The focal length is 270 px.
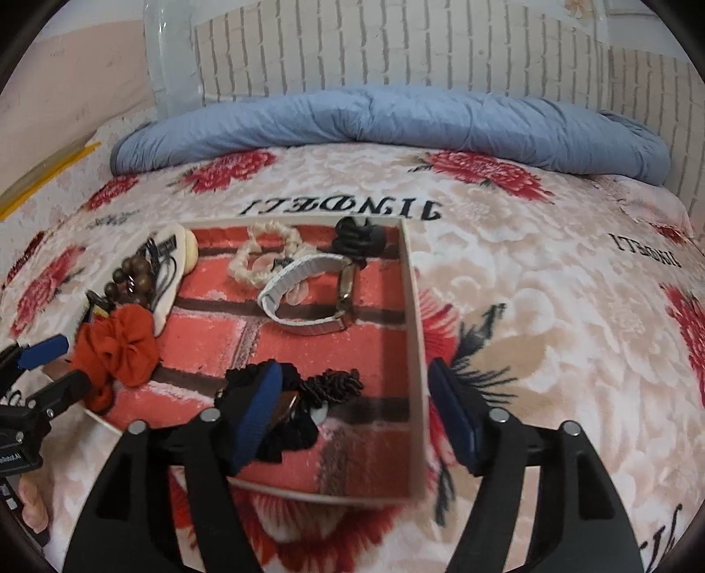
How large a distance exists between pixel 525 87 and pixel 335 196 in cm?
101.6

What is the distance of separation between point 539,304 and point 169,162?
38.96 inches

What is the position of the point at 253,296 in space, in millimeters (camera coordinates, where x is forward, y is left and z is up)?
(227, 88, -7)

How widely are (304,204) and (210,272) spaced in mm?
165

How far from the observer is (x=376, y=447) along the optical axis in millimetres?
137

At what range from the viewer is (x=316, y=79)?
0.825m

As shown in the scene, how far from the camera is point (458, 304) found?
21.9 cm

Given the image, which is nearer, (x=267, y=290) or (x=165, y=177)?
(x=267, y=290)

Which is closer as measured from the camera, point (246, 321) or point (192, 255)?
point (246, 321)

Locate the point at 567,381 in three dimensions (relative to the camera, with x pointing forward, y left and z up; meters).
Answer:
(0.148, -0.161, -0.069)

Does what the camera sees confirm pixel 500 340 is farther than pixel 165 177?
No

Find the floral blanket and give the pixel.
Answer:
(343,210)

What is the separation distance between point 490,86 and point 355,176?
2.781 ft

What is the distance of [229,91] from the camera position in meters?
0.859

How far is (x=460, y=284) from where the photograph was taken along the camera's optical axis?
9.32 inches

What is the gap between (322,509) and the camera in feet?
0.364

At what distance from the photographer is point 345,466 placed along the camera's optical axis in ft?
0.423

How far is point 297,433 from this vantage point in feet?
0.431

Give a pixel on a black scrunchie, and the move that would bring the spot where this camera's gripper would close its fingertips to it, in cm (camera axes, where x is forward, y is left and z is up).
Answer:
(287, 423), offset (0.2, 3.7, -3.6)
